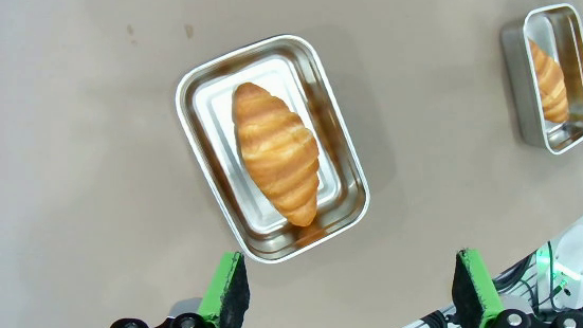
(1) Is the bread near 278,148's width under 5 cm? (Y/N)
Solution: N
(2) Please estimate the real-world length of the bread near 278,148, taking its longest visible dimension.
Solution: 12.7 cm
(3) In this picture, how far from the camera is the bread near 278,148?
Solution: 32.8 cm
